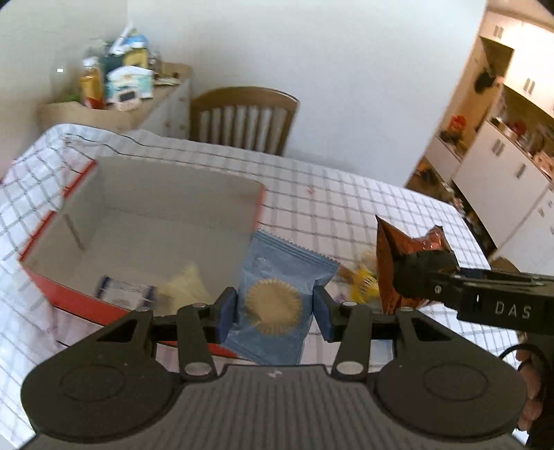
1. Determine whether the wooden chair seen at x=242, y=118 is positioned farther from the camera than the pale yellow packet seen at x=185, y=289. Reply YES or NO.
YES.
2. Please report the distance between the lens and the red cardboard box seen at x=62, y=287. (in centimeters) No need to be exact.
19 cm.
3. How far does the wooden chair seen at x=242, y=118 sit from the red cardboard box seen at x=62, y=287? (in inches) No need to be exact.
37 in.
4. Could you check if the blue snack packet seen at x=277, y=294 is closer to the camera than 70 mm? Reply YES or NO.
NO.
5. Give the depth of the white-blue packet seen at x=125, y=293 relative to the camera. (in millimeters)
288 mm.
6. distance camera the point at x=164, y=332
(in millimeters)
84 mm.
